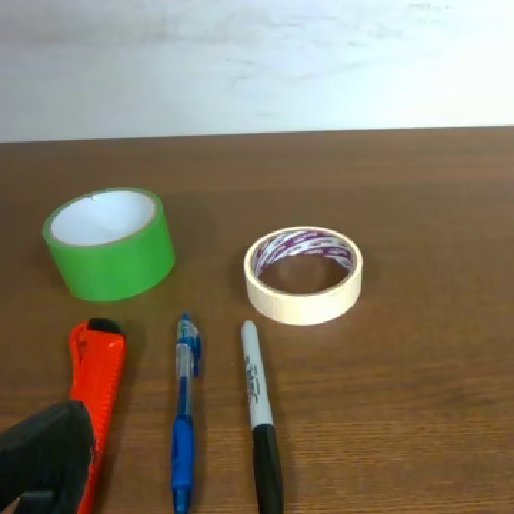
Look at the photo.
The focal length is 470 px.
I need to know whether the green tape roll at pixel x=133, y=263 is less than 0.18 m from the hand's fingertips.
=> no
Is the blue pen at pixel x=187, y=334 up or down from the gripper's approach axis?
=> down
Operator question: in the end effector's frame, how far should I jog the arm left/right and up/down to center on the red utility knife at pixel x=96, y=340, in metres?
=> left by 0.149 m and down by 0.110 m
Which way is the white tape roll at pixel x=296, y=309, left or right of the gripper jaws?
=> left
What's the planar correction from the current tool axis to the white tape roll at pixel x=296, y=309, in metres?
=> left by 0.019 m and down by 0.102 m
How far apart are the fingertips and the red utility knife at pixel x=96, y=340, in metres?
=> 0.257 m
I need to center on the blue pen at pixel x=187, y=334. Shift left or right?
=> left
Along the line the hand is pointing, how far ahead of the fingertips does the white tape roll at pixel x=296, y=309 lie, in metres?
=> 0.205 m
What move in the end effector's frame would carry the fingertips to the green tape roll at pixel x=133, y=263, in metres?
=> left by 0.140 m, down by 0.081 m and forward by 0.234 m
